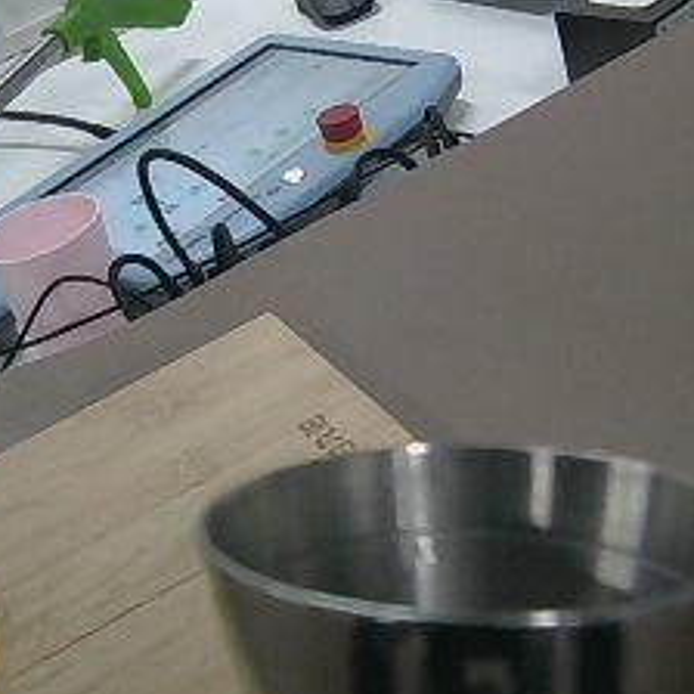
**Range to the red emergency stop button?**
0.929 m

